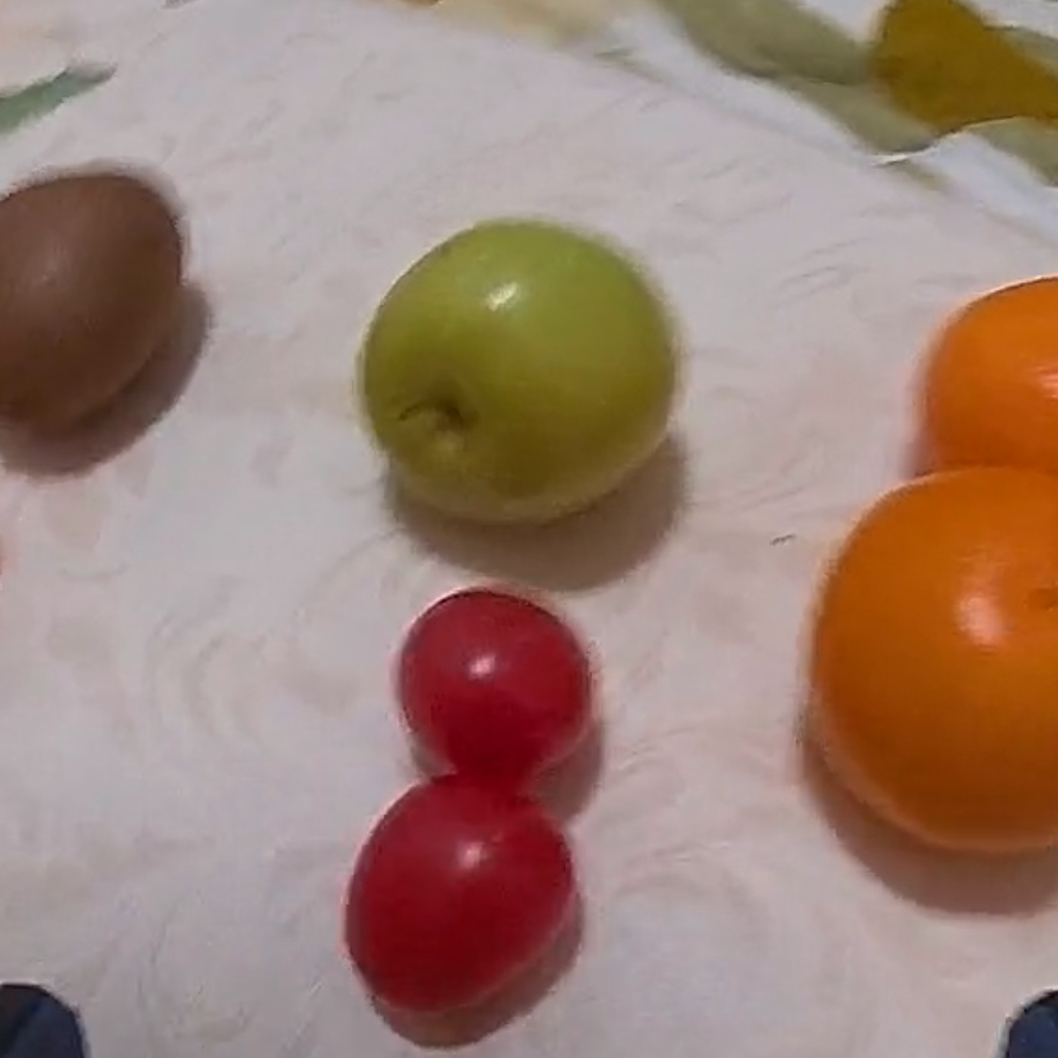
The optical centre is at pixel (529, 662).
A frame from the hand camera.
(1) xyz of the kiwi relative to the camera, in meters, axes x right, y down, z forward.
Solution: -0.091, -0.072, 0.200
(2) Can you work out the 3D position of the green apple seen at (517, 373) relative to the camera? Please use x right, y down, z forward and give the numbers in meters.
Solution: -0.003, -0.049, 0.173
